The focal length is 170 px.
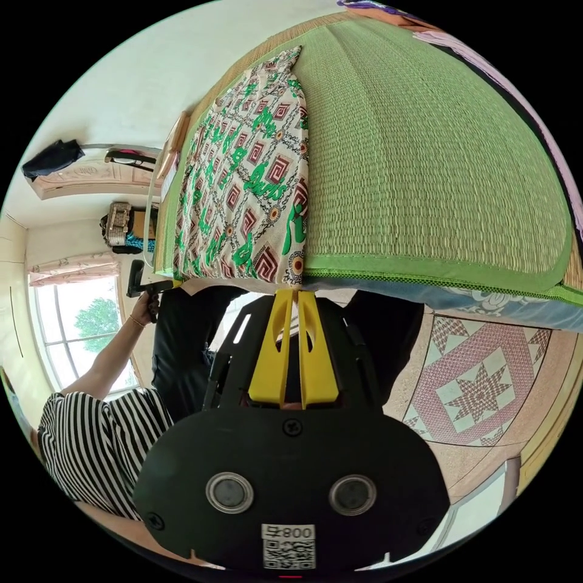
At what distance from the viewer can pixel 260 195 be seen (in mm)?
215

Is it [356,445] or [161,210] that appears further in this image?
[161,210]

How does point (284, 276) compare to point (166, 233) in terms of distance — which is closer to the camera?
point (284, 276)

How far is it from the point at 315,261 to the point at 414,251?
0.306ft

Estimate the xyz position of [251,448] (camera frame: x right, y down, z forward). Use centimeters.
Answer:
(-1.3, 4.5, 3.8)

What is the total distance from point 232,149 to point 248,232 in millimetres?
234

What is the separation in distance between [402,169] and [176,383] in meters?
0.588

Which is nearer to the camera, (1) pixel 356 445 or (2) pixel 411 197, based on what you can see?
(1) pixel 356 445

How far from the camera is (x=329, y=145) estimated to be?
14.5 centimetres

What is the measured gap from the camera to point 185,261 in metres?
0.419

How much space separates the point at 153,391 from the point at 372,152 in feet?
2.027

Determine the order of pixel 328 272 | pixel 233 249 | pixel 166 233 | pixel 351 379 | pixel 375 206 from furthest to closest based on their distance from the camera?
pixel 166 233, pixel 233 249, pixel 328 272, pixel 375 206, pixel 351 379

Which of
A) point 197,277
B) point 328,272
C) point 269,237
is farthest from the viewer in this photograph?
point 197,277

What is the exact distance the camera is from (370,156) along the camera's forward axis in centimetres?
12.0

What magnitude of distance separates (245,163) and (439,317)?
29.45 inches

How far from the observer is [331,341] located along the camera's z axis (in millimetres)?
81

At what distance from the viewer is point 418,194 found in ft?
0.335

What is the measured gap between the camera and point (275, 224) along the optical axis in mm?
197

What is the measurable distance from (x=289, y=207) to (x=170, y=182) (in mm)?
950

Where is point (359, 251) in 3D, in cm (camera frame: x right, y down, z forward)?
(5.6, -4.0, 13.9)

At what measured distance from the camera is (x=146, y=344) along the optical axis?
7.608ft

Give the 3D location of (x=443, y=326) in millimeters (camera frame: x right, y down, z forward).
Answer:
(554, 108, 494)

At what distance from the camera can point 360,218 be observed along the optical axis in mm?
137
